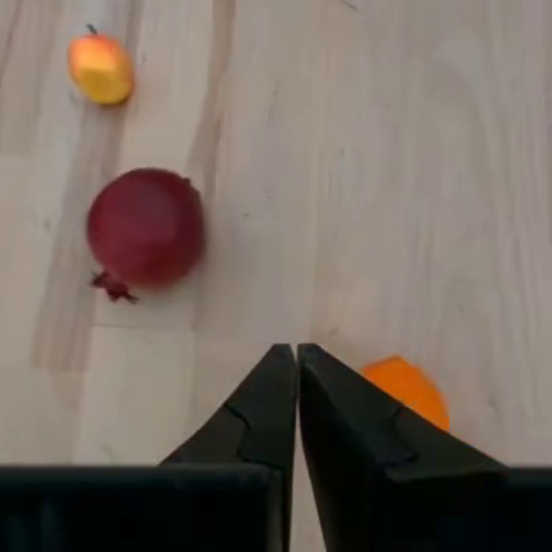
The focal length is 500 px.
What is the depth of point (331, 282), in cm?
20.3
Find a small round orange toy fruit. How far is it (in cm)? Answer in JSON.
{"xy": [399, 377], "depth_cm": 16.9}
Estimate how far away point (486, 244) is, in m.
0.20
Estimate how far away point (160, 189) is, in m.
0.18
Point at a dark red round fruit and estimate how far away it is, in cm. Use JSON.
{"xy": [146, 238], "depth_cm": 17.8}
